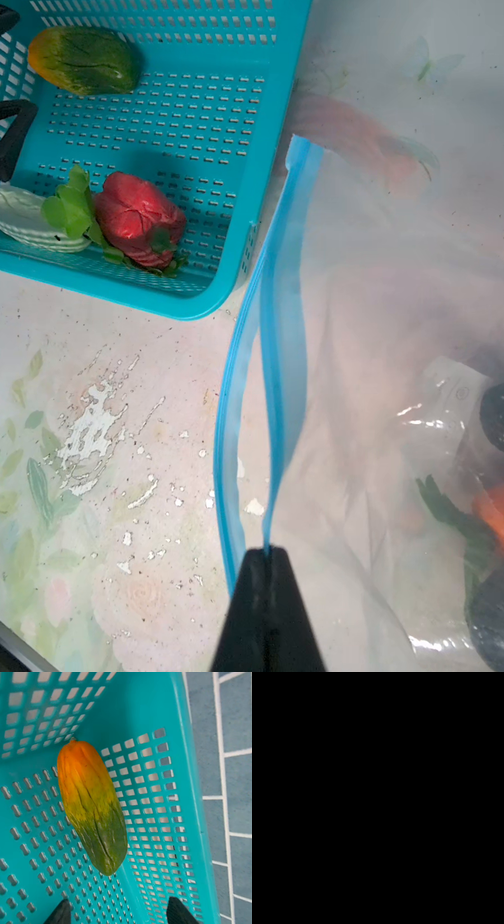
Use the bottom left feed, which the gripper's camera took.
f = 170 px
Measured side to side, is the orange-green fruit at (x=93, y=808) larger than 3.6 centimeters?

Yes

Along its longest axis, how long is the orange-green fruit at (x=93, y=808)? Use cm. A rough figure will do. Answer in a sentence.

It measures roughly 12 centimeters.

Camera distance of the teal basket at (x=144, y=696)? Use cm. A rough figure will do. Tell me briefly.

Roughly 12 centimeters from the viewpoint.

